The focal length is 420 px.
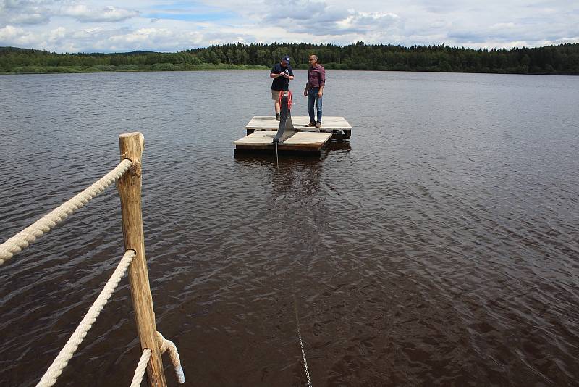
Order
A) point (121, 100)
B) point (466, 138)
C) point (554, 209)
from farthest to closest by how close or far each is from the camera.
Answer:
point (121, 100), point (466, 138), point (554, 209)

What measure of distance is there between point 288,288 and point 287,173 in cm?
664

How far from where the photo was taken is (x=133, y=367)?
4.56 metres

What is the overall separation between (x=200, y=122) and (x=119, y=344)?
1896 cm

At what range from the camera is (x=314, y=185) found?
11.3 m

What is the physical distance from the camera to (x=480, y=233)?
8203mm

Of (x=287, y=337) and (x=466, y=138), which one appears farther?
(x=466, y=138)

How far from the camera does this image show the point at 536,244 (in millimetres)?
7785

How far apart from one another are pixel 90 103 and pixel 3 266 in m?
28.7

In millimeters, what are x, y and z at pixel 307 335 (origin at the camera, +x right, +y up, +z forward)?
(223, -1721, 5129)

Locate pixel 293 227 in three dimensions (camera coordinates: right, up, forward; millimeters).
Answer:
(79, -667, 8406)

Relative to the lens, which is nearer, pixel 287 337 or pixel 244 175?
pixel 287 337

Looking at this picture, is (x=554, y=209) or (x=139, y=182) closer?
(x=139, y=182)

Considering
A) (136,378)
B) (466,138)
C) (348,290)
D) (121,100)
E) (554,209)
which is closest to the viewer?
(136,378)

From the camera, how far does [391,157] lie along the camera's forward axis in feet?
49.1

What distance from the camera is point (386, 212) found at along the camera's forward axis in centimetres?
927

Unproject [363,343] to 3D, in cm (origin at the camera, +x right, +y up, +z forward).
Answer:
(88, -177, 501)

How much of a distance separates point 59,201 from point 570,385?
992 centimetres

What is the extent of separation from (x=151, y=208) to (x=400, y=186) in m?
6.35

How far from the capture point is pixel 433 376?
15.0 feet

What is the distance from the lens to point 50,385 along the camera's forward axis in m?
1.93

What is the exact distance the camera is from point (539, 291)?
20.4 feet

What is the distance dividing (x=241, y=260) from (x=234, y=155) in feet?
26.7
